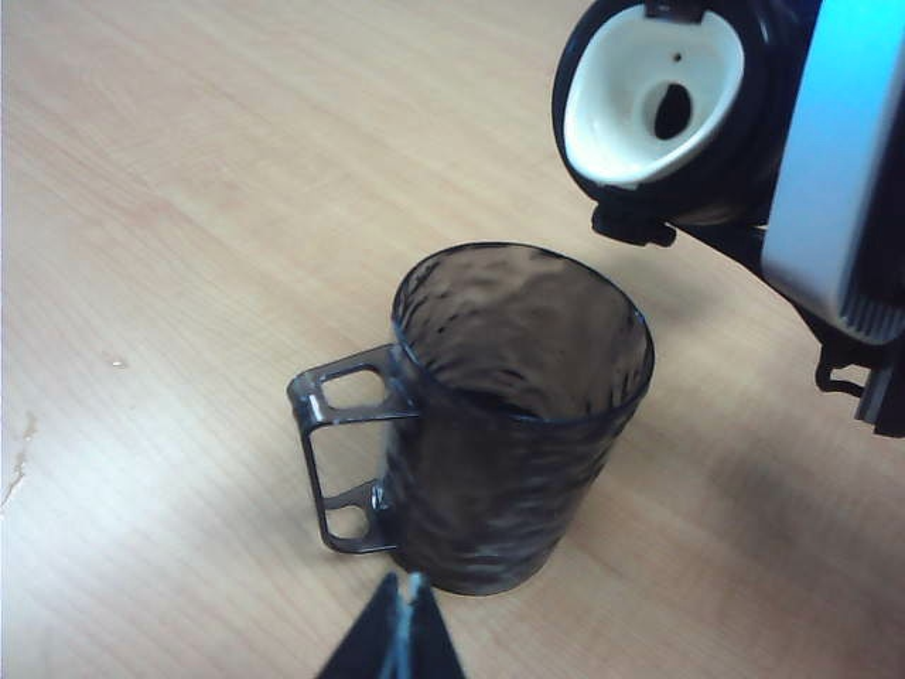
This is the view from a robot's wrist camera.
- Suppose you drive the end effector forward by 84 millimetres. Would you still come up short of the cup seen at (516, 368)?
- Yes
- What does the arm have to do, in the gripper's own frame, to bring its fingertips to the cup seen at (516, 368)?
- 28 millimetres to the right; 47 millimetres down; 142 millimetres forward
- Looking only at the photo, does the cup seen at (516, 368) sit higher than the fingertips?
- Yes
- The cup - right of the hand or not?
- Yes
